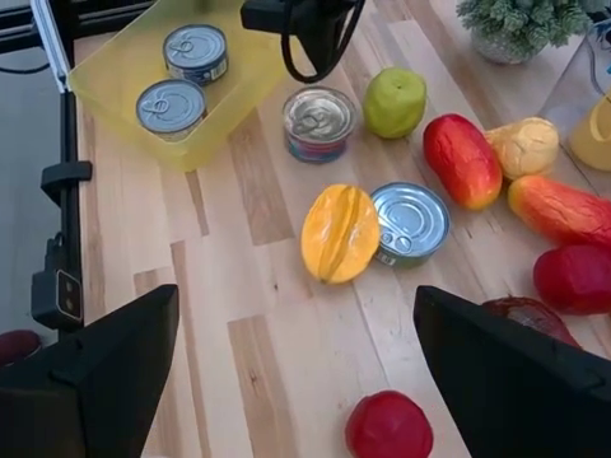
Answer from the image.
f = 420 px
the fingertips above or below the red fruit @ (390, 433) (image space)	above
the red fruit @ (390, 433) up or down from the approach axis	down
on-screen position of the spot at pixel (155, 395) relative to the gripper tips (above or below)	below
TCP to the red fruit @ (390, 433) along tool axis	0.141 meters
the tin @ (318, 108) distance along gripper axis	0.387 meters
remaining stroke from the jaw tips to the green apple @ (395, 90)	0.383 meters
